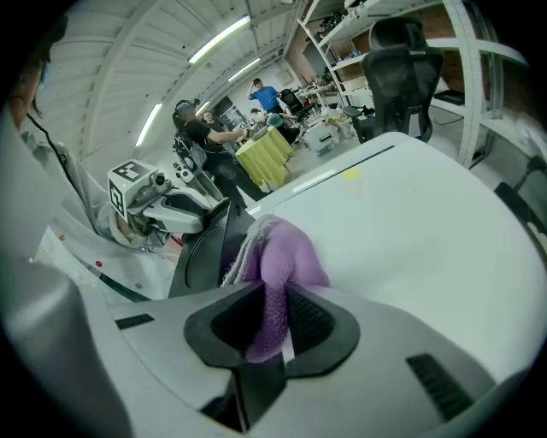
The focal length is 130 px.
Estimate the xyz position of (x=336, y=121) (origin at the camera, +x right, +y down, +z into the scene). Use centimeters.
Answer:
(95.7, -149.5, 161.6)

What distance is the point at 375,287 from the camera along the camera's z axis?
0.092 m

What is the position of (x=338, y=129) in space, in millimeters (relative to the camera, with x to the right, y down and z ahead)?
(961, -1330, 1619)

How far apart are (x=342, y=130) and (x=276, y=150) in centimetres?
115.2

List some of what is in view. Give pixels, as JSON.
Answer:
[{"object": "cloth", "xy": [279, 257]}]

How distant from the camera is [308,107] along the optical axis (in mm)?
2787

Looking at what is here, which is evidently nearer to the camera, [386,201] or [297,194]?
[386,201]

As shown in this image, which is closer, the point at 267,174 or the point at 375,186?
the point at 375,186

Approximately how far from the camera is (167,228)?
0.161 meters

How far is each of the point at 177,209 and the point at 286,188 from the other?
0.207 m

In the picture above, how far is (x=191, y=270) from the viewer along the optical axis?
136mm

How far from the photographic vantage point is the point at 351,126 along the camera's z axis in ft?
4.878

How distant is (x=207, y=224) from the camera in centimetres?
17.9

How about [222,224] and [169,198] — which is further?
[169,198]

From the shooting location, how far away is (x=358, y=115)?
0.669 meters

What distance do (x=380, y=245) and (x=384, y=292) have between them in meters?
0.047

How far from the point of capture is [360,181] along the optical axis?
16.6 centimetres

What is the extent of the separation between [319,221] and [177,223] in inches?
7.89
